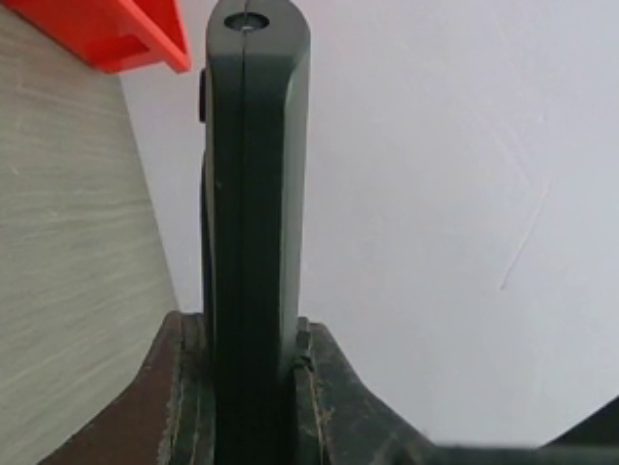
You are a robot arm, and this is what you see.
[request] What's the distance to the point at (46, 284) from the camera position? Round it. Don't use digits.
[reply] Forty-nine centimetres.
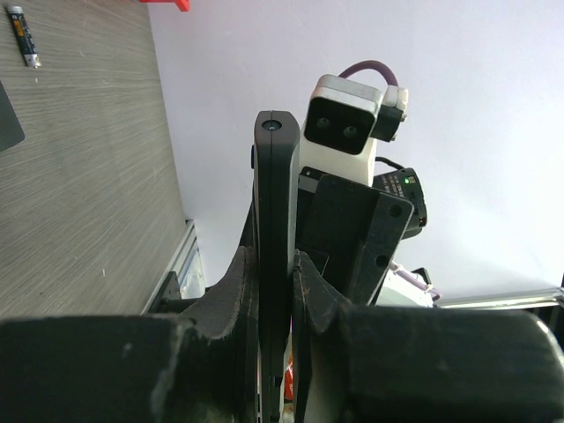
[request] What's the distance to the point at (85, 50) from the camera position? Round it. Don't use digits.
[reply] Thirty-seven centimetres.
